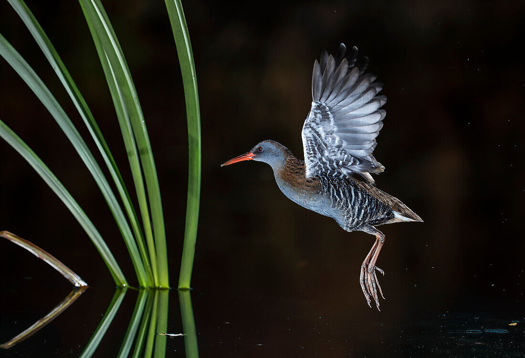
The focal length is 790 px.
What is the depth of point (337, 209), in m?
0.934
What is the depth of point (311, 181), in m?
0.935
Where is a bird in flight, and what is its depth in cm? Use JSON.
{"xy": [341, 157], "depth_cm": 92.4}
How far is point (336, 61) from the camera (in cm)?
88.5
